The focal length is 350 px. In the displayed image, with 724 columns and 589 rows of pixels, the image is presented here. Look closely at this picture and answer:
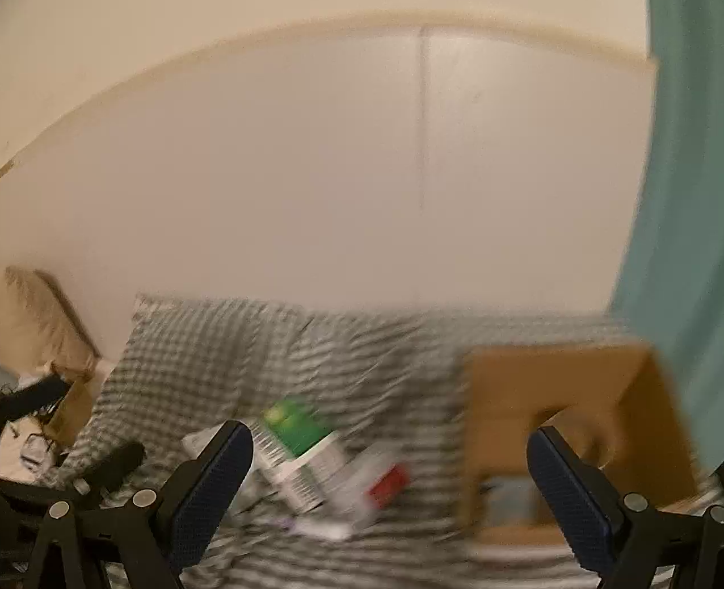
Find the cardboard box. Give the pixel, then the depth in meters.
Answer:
[562,395], 0.320 meters

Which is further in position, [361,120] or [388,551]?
[361,120]

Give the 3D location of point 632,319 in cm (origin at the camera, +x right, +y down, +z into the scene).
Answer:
(50.3, 3.4, 51.1)

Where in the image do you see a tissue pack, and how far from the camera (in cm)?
(510, 498), 27.0 cm

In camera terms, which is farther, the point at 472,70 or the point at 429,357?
the point at 429,357

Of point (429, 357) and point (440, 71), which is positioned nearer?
point (440, 71)

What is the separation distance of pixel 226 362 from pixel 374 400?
213 millimetres

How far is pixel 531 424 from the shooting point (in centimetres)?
34.2

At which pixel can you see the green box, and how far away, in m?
(301, 445), 0.308 m

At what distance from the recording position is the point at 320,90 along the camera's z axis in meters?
0.367

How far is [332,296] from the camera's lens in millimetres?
518

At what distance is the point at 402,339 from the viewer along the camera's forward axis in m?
0.455

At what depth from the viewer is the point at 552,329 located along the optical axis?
44.2cm

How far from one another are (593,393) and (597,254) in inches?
8.31

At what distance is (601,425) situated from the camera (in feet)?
1.032

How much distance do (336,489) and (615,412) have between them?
1.078 ft

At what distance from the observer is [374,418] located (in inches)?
15.27

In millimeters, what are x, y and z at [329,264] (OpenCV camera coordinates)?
(-45, -42, 492)

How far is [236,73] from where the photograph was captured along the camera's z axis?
0.361 m

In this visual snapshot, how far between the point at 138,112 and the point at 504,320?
62.2cm

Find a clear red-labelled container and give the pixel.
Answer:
[386, 481]
